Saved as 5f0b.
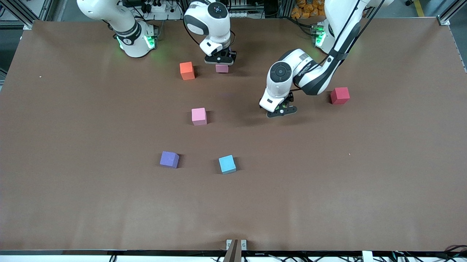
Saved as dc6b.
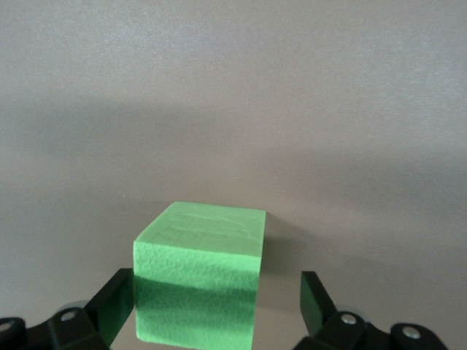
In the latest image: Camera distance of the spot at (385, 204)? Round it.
7 inches
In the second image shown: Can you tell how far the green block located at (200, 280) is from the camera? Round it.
5 inches
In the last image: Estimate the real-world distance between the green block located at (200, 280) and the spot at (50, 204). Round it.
5 inches
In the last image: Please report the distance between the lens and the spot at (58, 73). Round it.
7 inches
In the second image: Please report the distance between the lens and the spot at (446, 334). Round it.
7 inches
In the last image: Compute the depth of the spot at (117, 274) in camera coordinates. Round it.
6 inches
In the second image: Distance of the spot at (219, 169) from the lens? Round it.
7 inches
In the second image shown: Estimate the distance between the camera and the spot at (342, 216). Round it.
7 inches
